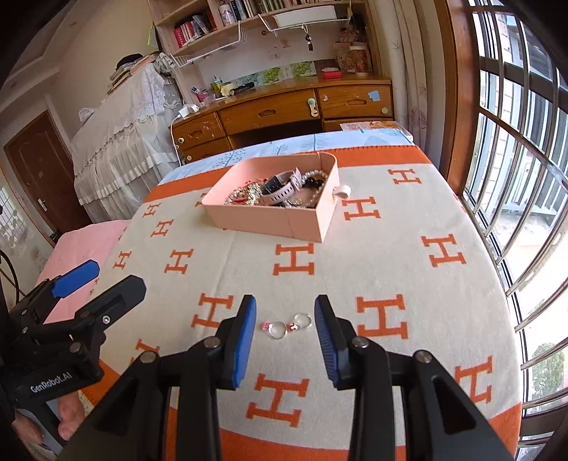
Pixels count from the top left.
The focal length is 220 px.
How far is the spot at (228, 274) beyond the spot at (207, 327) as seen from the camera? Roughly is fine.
4 cm.

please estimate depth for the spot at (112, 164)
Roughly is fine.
112 cm.

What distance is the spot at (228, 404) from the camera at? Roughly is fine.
15 cm.

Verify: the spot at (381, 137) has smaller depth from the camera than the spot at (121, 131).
Yes.

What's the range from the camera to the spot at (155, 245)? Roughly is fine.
34 cm.

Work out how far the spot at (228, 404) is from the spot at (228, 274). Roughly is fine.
15 cm.

